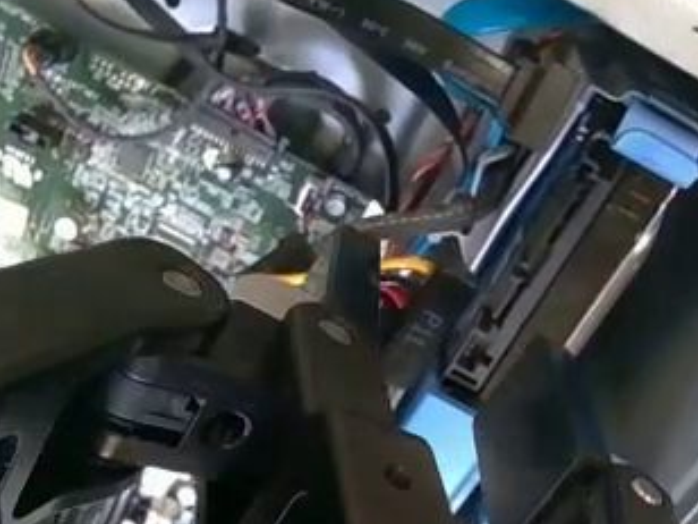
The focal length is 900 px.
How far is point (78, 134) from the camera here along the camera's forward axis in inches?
13.13

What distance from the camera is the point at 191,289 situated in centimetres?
10.8

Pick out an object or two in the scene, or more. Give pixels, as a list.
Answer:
- black plug (424,323)

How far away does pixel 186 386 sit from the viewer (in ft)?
0.338

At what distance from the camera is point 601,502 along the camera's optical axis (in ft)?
0.363

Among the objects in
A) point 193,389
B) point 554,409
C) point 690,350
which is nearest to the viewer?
point 193,389

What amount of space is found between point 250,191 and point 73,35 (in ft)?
0.261

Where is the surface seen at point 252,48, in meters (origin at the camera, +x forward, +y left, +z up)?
(0.309, 0.031, 0.070)

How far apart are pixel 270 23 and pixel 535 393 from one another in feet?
0.685

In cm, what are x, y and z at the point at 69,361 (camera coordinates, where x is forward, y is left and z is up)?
(8.9, 2.7, -1.0)

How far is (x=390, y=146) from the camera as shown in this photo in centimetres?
32.1

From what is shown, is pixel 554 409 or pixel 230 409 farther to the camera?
pixel 554 409

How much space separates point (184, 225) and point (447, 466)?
17.3 cm

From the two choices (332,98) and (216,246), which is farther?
(216,246)

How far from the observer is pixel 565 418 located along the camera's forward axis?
0.129 meters

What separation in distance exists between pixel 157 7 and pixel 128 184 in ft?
0.207

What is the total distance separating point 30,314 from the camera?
0.297 feet

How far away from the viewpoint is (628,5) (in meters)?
0.146
